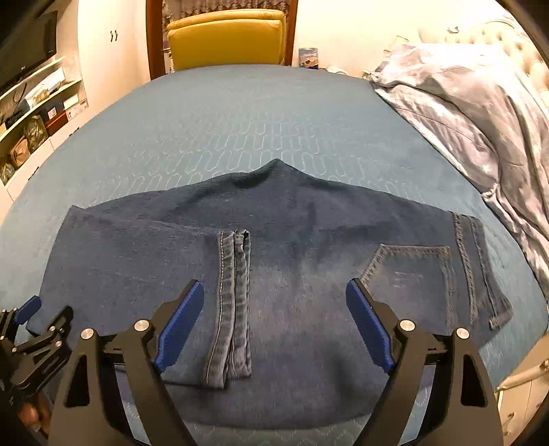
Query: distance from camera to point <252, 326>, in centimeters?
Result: 15.7cm
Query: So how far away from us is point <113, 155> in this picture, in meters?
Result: 0.344m
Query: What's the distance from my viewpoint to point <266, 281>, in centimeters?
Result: 18.3cm
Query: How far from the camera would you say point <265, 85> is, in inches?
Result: 26.7in
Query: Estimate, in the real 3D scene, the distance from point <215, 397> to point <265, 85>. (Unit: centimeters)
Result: 87.2cm
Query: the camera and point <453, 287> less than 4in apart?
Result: no
